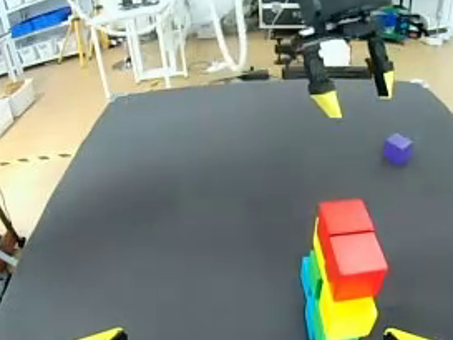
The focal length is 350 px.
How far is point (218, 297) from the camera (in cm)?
32.1
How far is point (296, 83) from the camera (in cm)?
67.8
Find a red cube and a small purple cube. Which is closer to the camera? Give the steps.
Red cube: at (354, 257), depth ≈ 20.3 cm
Small purple cube: at (399, 148), depth ≈ 45.8 cm
Depths: 20.3 < 45.8
Closer to the camera: red cube
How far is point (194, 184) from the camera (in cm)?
44.5
